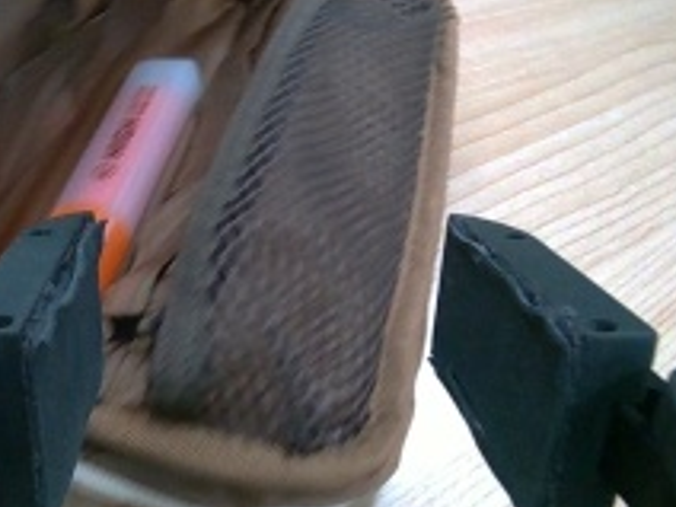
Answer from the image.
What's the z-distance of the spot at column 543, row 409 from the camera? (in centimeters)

8.6cm

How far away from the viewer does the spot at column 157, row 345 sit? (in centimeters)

13.2cm

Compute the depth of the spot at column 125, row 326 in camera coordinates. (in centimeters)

14.5cm

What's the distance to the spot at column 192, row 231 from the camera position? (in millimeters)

148mm

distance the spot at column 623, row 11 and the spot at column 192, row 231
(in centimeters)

31.2cm

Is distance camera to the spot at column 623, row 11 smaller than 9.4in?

no

